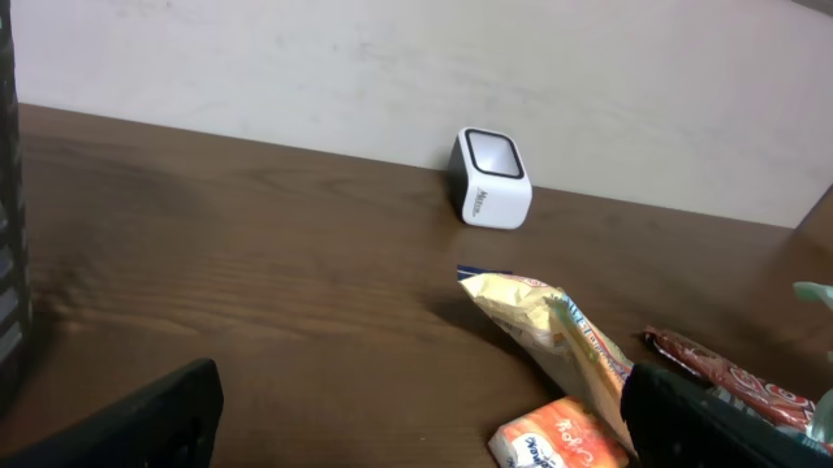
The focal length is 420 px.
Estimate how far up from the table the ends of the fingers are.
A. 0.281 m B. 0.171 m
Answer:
B
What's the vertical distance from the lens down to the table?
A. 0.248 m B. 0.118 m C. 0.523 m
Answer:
A
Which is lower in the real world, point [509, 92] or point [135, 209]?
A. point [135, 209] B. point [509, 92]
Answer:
A
